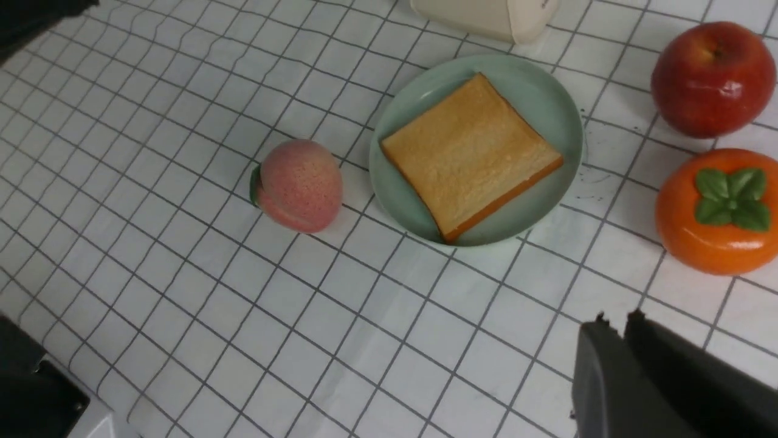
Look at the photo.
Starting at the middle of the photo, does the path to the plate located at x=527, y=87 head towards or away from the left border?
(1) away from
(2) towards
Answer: 1
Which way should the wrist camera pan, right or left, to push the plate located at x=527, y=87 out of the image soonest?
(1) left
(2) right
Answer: 1
